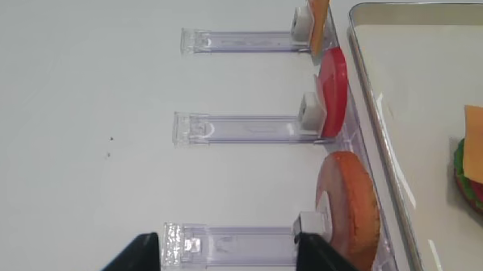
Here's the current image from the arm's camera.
Query: fingers to the cheese at (471, 160) how far
Result: 290 millimeters
